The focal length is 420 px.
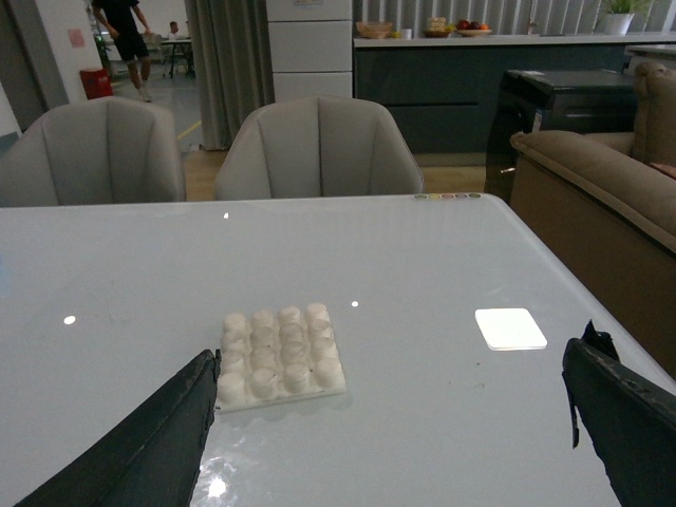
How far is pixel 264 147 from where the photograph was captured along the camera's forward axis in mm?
1017

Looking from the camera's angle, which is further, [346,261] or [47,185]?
[47,185]

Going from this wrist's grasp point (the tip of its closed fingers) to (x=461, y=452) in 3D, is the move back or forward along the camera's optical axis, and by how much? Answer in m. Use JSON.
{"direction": "forward", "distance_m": 0.272}

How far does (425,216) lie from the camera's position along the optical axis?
0.819 meters

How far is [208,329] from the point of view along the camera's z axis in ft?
1.724

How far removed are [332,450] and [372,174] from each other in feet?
2.437

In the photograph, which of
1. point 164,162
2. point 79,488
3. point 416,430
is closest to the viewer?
point 79,488

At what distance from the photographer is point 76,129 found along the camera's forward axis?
1042 millimetres

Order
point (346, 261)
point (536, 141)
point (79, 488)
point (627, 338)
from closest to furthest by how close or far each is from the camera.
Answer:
point (79, 488) < point (627, 338) < point (346, 261) < point (536, 141)

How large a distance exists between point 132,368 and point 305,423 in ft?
0.680

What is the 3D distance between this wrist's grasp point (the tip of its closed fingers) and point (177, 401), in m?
0.044

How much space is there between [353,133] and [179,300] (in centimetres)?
61.7

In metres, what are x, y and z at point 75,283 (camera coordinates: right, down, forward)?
(-0.397, 0.038, 0.629)

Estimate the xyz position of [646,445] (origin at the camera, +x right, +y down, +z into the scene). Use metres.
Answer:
(0.056, 0.034, 0.075)

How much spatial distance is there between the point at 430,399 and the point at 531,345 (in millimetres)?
155

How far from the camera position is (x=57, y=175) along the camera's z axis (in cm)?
106.5

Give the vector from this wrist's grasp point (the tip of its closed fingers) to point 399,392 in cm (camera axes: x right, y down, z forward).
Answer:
(5.5, 11.6, 33.3)

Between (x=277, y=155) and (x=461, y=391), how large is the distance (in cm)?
76.2

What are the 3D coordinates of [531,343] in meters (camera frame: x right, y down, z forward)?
(0.227, 0.100, 0.492)

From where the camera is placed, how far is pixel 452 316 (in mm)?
542

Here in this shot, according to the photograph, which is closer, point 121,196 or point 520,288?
point 520,288

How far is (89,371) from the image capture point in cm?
45.6

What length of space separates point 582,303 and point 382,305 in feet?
0.874

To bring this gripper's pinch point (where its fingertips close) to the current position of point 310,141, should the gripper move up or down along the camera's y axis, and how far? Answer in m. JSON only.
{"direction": "up", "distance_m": 0.313}

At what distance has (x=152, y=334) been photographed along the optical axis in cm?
51.4

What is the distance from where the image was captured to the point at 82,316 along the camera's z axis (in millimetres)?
554

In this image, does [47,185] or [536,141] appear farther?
[536,141]
